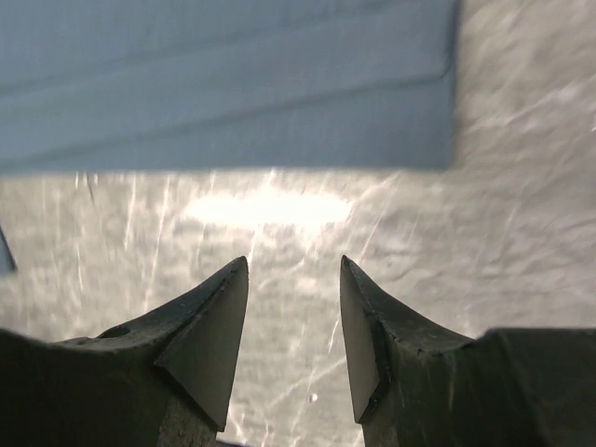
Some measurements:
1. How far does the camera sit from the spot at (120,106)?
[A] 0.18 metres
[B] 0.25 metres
[B]
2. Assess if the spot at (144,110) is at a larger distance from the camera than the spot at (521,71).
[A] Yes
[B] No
[A]
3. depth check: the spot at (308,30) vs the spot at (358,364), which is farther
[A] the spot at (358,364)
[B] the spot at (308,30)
[B]
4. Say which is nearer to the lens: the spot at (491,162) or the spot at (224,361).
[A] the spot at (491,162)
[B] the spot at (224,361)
[B]
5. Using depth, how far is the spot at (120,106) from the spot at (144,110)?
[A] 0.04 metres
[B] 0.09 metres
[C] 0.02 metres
[C]
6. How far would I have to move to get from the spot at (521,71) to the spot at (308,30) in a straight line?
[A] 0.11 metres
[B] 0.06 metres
[A]
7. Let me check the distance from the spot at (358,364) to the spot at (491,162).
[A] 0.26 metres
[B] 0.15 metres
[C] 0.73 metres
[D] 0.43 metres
[B]
